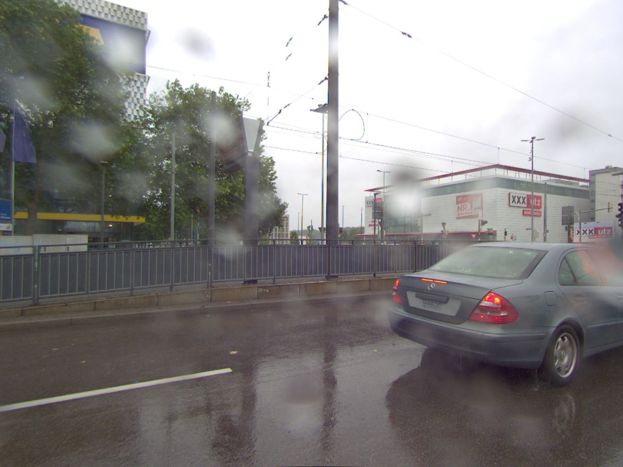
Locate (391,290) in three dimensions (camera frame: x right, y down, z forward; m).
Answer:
(0.91, 0.62, 4.29)

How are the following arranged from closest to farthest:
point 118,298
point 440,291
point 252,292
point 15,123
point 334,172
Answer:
point 440,291, point 118,298, point 252,292, point 334,172, point 15,123

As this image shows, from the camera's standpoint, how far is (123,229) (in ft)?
173

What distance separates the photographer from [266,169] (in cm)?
3934

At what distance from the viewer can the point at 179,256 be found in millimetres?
7559

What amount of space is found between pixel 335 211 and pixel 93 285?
551 centimetres

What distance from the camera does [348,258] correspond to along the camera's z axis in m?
9.60

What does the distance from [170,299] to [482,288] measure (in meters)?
5.80

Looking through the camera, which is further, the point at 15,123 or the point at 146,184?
the point at 146,184

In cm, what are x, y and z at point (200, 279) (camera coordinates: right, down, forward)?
(-222, 89, 775)

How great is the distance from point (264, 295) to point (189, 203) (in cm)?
3272

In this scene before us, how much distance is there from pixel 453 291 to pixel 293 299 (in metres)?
4.82

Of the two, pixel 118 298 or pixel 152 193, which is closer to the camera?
pixel 118 298

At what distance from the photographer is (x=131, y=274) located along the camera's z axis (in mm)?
7146

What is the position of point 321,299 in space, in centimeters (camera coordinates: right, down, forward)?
(21, 140, 843)

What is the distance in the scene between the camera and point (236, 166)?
9407 millimetres

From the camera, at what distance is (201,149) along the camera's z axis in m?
37.0

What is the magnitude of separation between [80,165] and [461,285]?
34.5m

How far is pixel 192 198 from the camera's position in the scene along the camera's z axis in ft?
120

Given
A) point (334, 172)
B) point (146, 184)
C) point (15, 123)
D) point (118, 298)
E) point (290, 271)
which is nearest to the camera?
point (118, 298)

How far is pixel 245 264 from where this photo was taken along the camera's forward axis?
326 inches

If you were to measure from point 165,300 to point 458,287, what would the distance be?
5551 millimetres

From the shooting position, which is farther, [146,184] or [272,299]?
[146,184]
